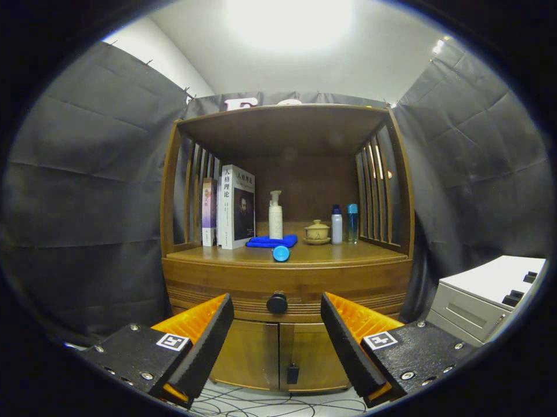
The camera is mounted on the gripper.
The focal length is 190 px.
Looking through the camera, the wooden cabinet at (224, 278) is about 33.5cm away.
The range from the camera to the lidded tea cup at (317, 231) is 55.9cm.
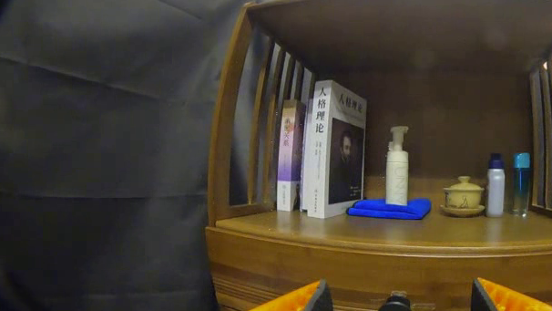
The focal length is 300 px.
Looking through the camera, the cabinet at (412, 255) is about 27.7cm away.
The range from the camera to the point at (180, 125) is 106.9cm.
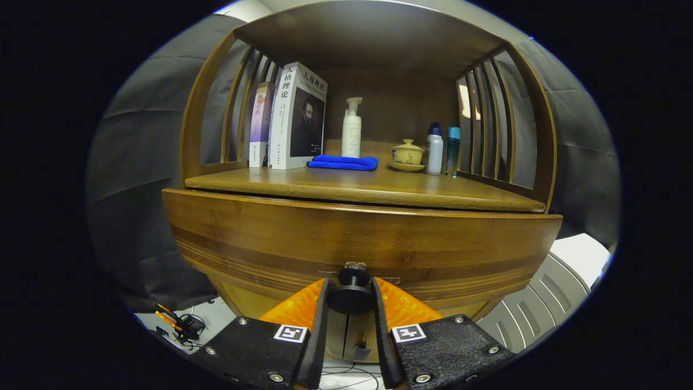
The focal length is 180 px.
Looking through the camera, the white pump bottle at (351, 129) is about 39.5cm away.
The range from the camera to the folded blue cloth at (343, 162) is 37.1cm.
